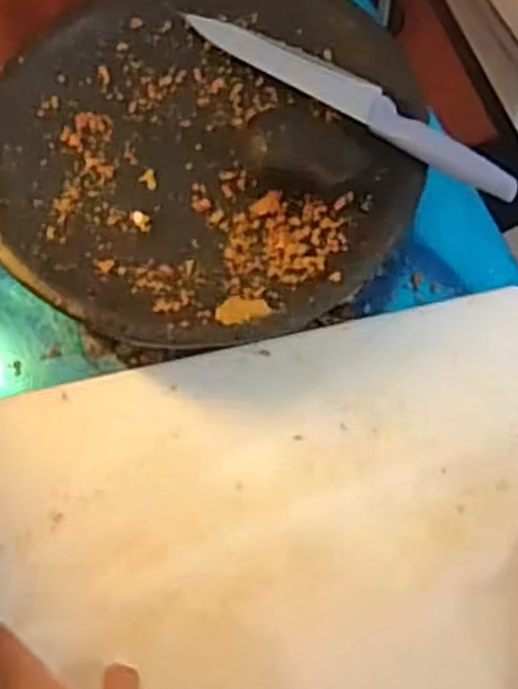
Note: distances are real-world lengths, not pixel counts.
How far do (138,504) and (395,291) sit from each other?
264mm

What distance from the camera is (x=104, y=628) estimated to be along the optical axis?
62.5 cm

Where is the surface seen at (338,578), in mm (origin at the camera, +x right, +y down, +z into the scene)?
(57, 163, 636)

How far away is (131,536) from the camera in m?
0.649

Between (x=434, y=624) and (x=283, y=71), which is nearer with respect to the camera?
(x=434, y=624)

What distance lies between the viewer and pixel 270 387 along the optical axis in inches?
26.97

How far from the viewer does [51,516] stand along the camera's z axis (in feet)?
2.154

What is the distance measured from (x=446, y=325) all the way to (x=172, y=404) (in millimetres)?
224

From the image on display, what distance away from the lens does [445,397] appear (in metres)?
0.671

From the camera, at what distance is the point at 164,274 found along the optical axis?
673mm

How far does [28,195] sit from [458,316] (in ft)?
1.170

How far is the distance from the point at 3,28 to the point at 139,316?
0.451m

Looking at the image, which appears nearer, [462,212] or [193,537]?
[193,537]

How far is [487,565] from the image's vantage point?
2.073 feet

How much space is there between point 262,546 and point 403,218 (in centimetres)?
26.5

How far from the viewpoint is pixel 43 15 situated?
35.90 inches

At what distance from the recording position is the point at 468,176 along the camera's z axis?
2.113ft

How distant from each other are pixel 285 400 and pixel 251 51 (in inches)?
11.76

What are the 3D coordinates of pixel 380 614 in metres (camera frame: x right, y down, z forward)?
(0.085, 0.185, 0.626)

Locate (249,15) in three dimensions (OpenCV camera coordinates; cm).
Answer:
(-0.8, -29.1, 74.1)
